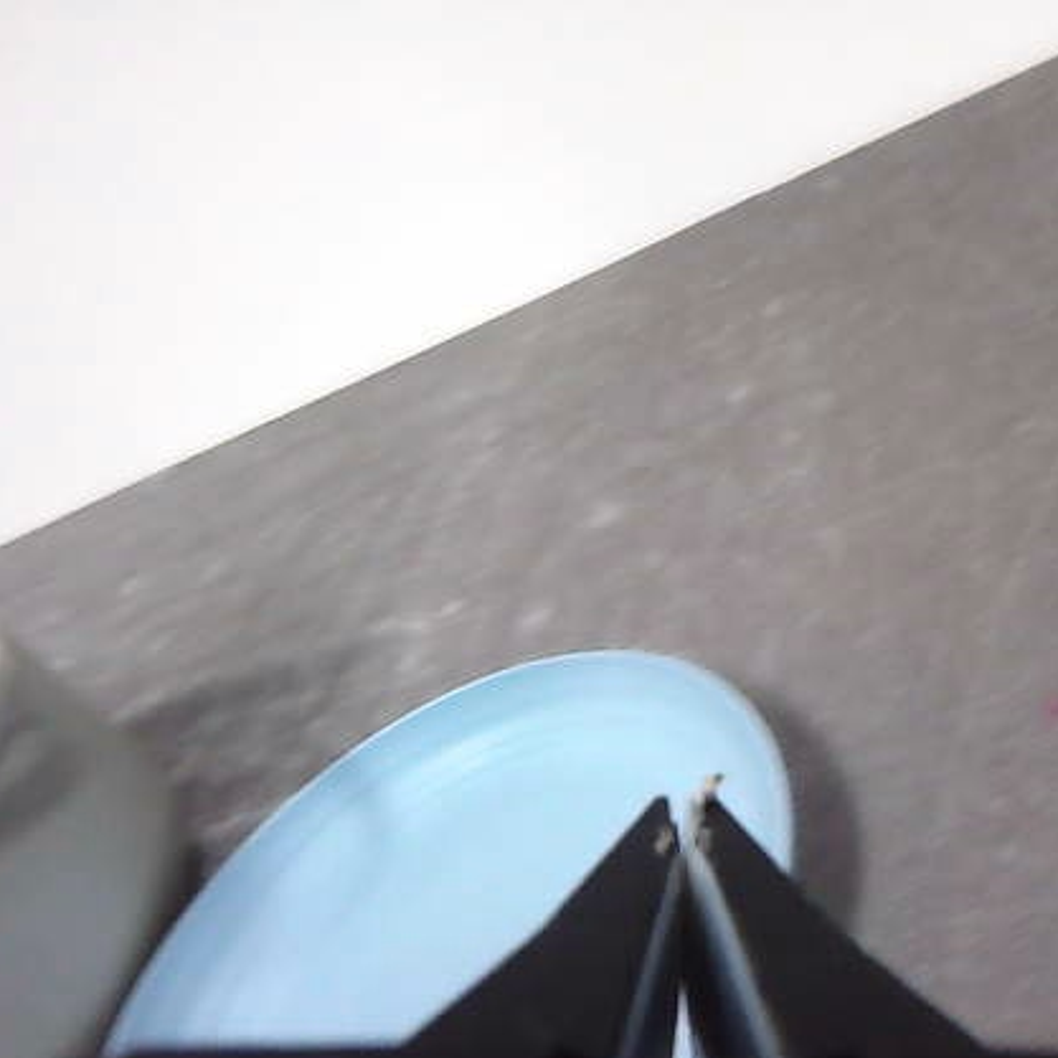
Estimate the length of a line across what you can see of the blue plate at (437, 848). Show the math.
Actual size ~ 19.6 cm
Opposite edges: (128, 999), (757, 717)
Size in pixels = sqrt((757 - 128)**2 + (999 - 717)**2) = 689 px
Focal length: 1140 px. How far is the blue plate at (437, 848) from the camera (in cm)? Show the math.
Depth = focal length * actual size / size in pixels = 1140 * 19.6 / 689 = 32.4 cm
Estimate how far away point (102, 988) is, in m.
0.324
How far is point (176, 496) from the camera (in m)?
0.811
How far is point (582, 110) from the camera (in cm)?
72.0
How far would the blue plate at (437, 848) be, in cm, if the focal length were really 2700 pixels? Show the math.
Depth = focal length * actual size / size in pixels = 2700 * 19.6 / 689 = 76.8 cm
